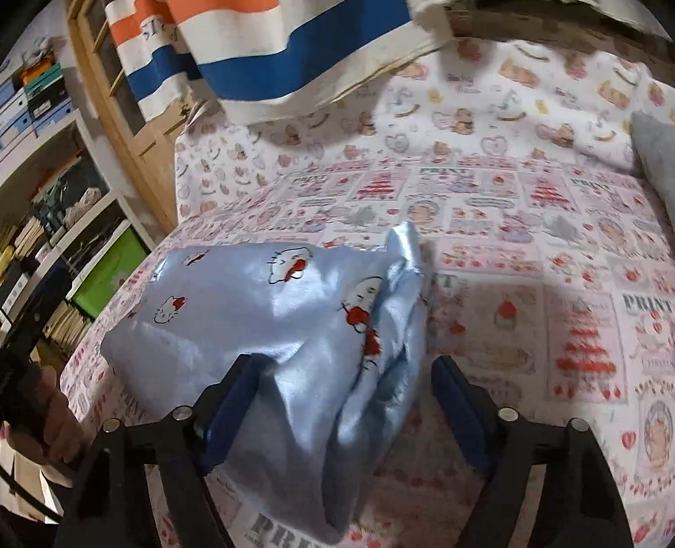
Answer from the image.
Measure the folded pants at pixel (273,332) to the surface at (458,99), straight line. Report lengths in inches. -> 12.4 in
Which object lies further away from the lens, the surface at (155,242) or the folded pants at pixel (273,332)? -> the surface at (155,242)
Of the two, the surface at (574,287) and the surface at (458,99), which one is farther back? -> the surface at (458,99)
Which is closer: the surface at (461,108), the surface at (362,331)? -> the surface at (362,331)
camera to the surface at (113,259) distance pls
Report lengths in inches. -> 35.0 in
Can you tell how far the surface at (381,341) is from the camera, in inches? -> 4.2 in
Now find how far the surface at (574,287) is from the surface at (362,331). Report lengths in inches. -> 5.4 in
